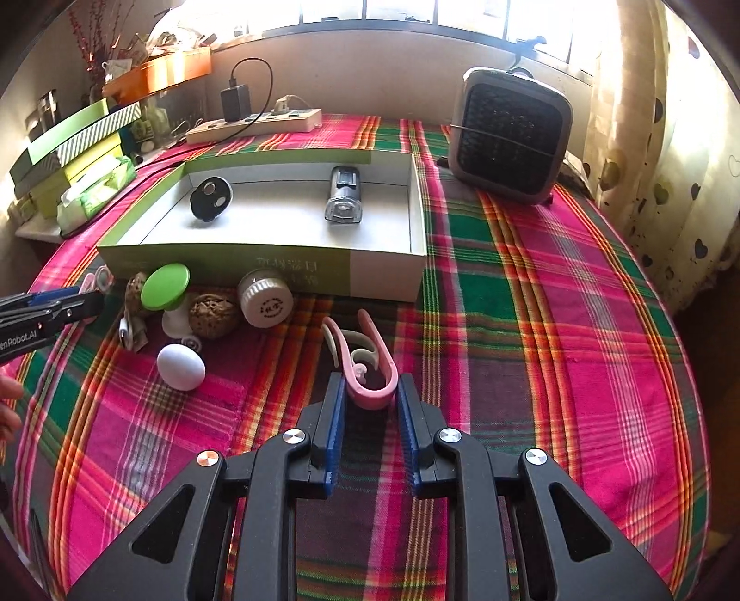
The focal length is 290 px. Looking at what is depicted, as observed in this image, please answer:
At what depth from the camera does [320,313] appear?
155mm

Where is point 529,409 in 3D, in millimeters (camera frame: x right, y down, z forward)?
(82, 51, 122)

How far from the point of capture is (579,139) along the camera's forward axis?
15.73 inches

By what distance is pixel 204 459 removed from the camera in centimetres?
6.1

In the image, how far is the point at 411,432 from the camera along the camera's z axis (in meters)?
0.080

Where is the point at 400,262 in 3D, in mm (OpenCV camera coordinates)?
(15, -23, 136)

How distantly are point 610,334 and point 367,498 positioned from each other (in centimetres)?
19.5

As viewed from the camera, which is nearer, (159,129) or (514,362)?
(514,362)

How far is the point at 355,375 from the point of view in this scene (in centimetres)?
12.2

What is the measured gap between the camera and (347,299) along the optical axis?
161 mm

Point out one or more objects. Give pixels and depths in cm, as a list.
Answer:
- shallow green-and-white box (259, 262): 14.2 cm
- black bike light (343, 194): 19.5 cm
- small grey heater (509, 134): 20.3 cm
- white jar (266, 298): 13.1 cm
- black oval disc (211, 198): 20.3 cm

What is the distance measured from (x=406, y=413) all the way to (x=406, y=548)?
0.061m

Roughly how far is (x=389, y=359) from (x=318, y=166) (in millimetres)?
198

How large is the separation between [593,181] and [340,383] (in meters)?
0.520

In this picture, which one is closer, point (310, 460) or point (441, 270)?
point (310, 460)

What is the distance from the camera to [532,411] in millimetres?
121

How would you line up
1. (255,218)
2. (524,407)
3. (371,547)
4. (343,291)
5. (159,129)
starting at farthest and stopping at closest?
(159,129), (255,218), (343,291), (524,407), (371,547)

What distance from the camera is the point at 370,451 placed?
111 millimetres
